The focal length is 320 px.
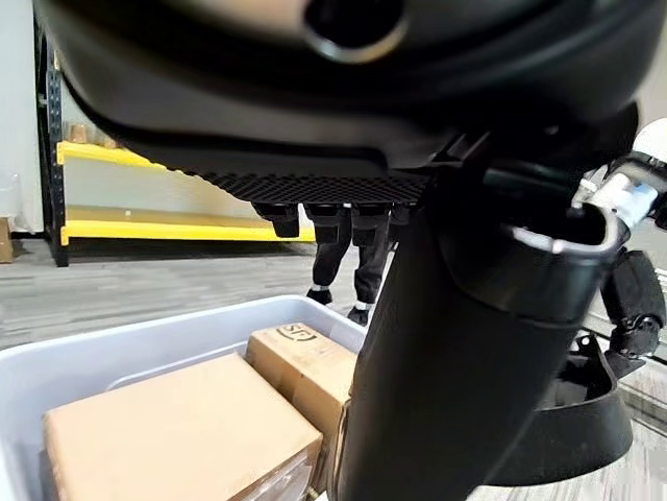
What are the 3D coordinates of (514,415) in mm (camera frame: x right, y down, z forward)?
(35, 31, 66)

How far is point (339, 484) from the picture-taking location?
0.101 metres

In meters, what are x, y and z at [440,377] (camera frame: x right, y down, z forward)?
(0.019, 0.023, 0.066)

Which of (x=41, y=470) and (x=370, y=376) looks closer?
(x=370, y=376)

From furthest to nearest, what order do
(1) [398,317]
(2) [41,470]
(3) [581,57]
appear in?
1. (2) [41,470]
2. (1) [398,317]
3. (3) [581,57]

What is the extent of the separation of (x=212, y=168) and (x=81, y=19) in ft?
0.089

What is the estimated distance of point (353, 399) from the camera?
0.299 feet

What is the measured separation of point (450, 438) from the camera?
0.232 feet

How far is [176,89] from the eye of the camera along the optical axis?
0.044 metres

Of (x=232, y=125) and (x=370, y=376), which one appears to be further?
(x=370, y=376)

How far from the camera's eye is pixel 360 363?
0.298ft

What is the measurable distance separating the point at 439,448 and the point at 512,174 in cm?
6.0

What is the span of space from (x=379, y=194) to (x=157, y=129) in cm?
4.7

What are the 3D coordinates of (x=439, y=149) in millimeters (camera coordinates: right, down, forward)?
(16, -20, 55)

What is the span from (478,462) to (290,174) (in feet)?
0.249

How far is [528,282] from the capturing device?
0.054m

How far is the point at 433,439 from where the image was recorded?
0.072m

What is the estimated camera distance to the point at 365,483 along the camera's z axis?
0.087 m

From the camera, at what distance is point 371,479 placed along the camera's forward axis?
84 mm

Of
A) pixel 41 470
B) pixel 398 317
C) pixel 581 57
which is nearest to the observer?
pixel 581 57

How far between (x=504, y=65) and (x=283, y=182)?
1.97 inches

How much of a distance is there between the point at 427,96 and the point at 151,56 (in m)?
0.037

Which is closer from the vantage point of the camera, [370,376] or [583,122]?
[583,122]
